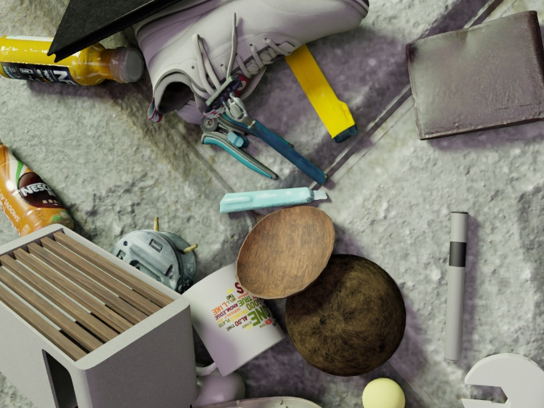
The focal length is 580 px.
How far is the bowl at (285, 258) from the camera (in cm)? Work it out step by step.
Edge pixels: (238, 252), (332, 252)
True span across the line of sight ≈ 9.3 cm
Span in the image = 332 - 238 = 94 px
Depth = focal length * true span / span in the image = 580 * 9.3 / 94 = 57.4 cm
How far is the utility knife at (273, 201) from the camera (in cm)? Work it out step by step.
Edge pixels: (219, 204), (325, 192)
True span across the line of sight ≈ 11.3 cm
Span in the image = sqrt((325 - 219)^2 + (204 - 192)^2) = 107 px
Depth = focal length * true span / span in the image = 580 * 11.3 / 107 = 61.3 cm
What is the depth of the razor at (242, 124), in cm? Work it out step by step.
Edge pixels: (231, 75), (319, 183)
True span across the line of sight ≈ 13.8 cm
Span in the image = sqrt((319 - 231)^2 + (183 - 75)^2) = 139 px
Depth = focal length * true span / span in the image = 580 * 13.8 / 139 = 57.6 cm
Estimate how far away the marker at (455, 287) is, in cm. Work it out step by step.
Edge pixels: (460, 211), (451, 361)
True span across the line of sight ≈ 14.1 cm
Span in the image = sqrt((460 - 451)^2 + (361 - 211)^2) = 150 px
Depth = focal length * true span / span in the image = 580 * 14.1 / 150 = 54.5 cm
